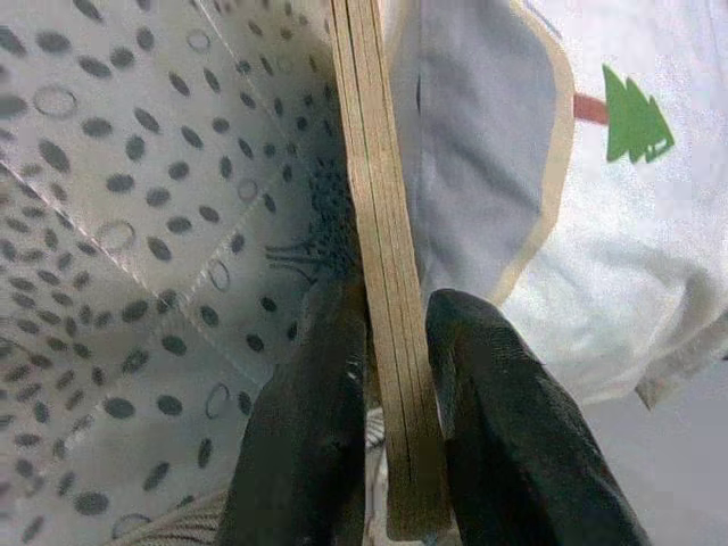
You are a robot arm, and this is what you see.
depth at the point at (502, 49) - 21.1 cm.
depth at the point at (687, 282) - 22.1 cm.
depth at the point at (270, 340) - 15.3 cm.
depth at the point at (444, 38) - 23.2 cm.
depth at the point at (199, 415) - 12.9 cm.
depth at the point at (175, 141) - 13.6 cm.
